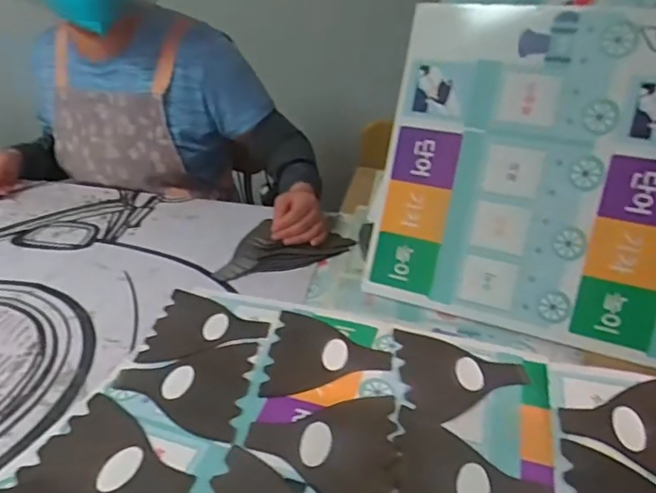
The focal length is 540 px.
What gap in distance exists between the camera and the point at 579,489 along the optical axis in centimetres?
50.1

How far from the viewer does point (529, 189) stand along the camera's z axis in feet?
2.231

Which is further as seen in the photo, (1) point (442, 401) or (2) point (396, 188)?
(2) point (396, 188)

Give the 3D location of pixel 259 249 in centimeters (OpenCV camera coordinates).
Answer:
(-10.5, 0.5, 83.2)

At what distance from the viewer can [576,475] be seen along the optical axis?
1.681 ft

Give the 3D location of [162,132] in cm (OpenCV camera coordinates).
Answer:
(-31.4, -21.5, 103.1)

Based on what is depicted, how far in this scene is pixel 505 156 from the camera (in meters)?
0.689

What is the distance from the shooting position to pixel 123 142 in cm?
102.1

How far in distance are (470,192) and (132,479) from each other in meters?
0.521

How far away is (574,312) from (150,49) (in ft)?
2.825

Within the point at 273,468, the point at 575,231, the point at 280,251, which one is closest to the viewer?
the point at 273,468

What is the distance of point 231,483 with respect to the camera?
489 mm

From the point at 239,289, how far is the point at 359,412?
11.05 inches

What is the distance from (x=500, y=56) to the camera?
0.684 meters

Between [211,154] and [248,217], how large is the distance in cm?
24.4

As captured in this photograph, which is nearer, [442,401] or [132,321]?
[442,401]

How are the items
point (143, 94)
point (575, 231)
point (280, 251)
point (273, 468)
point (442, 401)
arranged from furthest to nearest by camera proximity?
1. point (143, 94)
2. point (280, 251)
3. point (575, 231)
4. point (442, 401)
5. point (273, 468)

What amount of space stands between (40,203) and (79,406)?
0.583 m

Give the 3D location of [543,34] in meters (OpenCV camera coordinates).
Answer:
(0.262, -0.257, 0.661)

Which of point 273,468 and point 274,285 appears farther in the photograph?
point 274,285

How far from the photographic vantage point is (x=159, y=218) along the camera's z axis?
96.5cm

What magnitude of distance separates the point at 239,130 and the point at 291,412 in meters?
0.673

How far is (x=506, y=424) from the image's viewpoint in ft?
1.881
